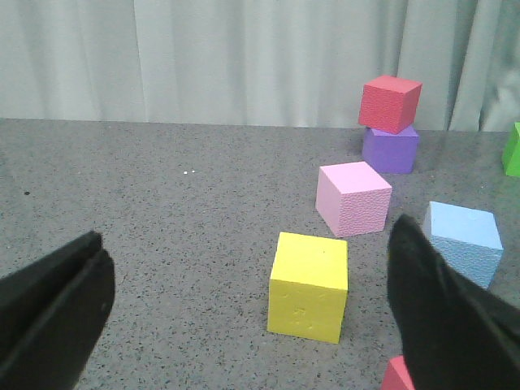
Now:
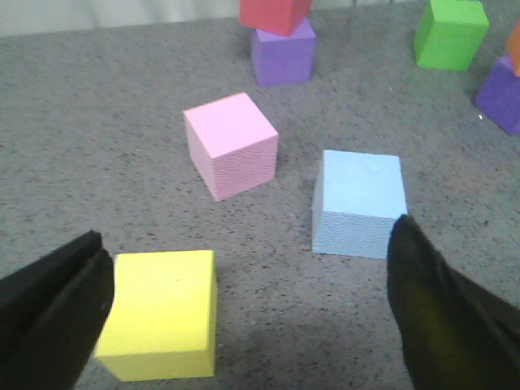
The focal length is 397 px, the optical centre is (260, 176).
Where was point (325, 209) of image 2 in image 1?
[433, 234]
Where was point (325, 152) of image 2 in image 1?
[430, 202]
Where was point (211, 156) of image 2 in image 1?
[341, 192]
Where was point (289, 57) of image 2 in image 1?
[397, 151]
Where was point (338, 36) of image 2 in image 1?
[434, 148]
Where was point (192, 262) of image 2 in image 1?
[333, 246]
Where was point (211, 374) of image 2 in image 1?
[336, 341]
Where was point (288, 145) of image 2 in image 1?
[393, 211]
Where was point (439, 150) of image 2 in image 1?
out of view
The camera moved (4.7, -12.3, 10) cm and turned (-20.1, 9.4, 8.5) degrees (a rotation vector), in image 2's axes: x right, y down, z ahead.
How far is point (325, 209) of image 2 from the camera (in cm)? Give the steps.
Same point in image 1: (433, 234)
Lens distortion: small
With the camera's turn undone = (433, 234) rotated by (20.1, -9.4, -8.5) degrees = (359, 73)
Disparity in y = 73 − 209 = -136 px
Pixels from centre = 73 − 176 = -103 px
Depth = (focal length × move down − pixels from centre × move ahead) / disparity = (397 × (-12.3) − (-103) × 10) / (-136) = (-4883.1 − (-1030)) / (-136) = -3853.1 / (-136) = 28.3 cm
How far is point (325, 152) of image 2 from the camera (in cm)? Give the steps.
Same point in image 1: (430, 202)
Lens distortion: small
With the camera's turn undone = (430, 202) rotated by (20.1, -9.4, -8.5) degrees = (355, 41)
Disparity in y = 41 − 152 = -111 px
Pixels from centre = 41 − 176 = -135 px
Depth = (focal length × move down − pixels from centre × move ahead) / disparity = (397 × (-12.3) − (-135) × 10) / (-111) = (-4883.1 − (-1350)) / (-111) = -3533.1 / (-111) = 31.8 cm
